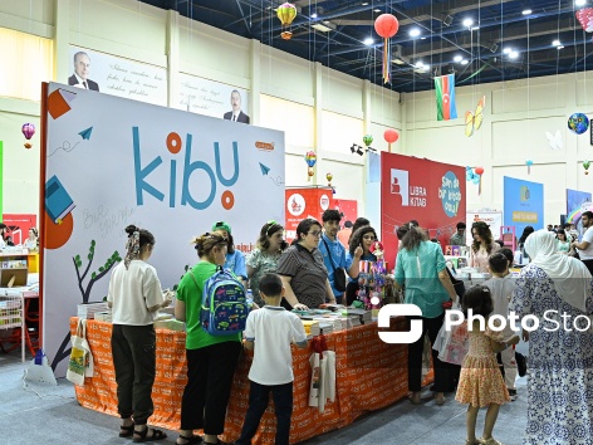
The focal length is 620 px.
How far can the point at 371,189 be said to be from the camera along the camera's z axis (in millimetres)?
19014

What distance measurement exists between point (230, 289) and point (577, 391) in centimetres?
189

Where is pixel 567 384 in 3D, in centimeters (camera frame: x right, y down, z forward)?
(139, 83, 312)

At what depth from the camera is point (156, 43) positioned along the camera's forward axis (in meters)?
15.2

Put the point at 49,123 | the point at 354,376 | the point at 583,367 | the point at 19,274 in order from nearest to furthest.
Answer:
the point at 583,367, the point at 354,376, the point at 49,123, the point at 19,274

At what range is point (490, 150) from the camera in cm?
2328

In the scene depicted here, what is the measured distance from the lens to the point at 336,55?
21.0 m

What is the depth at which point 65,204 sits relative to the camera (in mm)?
5260

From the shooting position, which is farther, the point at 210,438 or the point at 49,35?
the point at 49,35

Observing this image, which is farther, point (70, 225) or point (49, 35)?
point (49, 35)

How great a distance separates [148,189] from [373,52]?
15.8 m

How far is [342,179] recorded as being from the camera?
21.7 meters

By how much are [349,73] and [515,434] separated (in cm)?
1991

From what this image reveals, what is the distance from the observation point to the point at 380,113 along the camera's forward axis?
23.9 meters

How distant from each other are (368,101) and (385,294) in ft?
63.0

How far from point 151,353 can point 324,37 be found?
1665 centimetres

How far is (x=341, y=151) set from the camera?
2151cm

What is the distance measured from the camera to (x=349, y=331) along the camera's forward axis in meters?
4.02

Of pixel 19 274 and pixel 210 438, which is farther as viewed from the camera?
pixel 19 274

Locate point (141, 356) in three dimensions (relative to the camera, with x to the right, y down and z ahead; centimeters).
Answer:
(-93, 80, 373)

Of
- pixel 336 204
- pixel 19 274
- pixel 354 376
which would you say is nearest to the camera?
pixel 354 376

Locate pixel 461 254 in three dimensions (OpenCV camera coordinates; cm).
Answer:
(240, 47, 890)

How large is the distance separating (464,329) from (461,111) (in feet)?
68.7
